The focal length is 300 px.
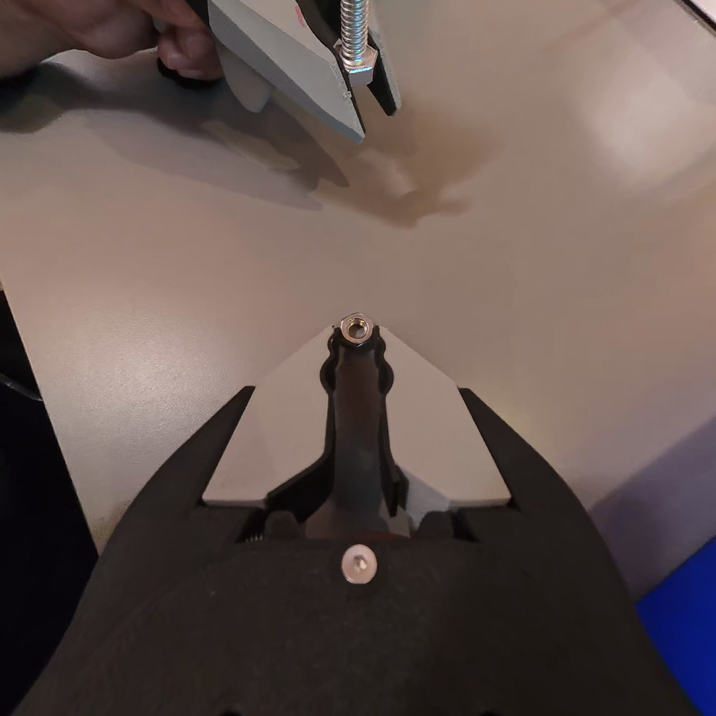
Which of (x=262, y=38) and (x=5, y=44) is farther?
(x=5, y=44)

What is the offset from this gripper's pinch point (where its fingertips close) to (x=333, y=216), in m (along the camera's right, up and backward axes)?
(-0.014, 0.068, -0.022)

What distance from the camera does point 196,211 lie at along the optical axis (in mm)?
172

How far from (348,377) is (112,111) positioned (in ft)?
0.733

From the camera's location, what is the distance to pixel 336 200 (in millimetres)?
178

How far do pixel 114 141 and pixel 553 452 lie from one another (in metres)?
0.302

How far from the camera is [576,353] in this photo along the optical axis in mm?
159

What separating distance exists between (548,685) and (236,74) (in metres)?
0.214

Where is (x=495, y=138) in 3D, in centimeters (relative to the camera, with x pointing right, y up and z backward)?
(8.9, 14.2, -19.4)

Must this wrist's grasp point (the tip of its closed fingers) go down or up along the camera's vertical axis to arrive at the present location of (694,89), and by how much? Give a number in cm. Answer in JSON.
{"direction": "up", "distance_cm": 17.5}

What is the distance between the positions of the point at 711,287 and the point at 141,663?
0.279m

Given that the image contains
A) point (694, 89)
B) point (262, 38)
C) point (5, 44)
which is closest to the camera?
point (262, 38)

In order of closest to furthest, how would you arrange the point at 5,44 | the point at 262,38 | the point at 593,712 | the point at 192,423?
the point at 593,712 → the point at 262,38 → the point at 192,423 → the point at 5,44

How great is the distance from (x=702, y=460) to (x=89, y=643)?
9.16 inches

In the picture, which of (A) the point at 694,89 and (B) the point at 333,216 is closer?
(B) the point at 333,216

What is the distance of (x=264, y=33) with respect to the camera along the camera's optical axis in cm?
10.5

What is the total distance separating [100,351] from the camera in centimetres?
15.0

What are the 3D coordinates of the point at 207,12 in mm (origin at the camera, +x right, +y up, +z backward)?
(-52, 119, -103)

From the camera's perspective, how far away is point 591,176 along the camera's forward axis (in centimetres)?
18.9

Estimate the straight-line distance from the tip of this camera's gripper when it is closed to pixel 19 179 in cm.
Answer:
21.4

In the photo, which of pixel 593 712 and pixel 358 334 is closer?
pixel 593 712

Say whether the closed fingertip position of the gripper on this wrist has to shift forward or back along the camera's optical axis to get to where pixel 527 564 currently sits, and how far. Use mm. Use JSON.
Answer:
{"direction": "back", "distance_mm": 99}

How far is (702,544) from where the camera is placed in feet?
0.452

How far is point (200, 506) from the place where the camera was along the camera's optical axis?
0.204 feet

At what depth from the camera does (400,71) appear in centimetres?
20.6

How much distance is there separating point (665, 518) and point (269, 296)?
220 millimetres

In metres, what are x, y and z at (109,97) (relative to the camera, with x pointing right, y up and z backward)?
(-0.157, 0.164, -0.190)
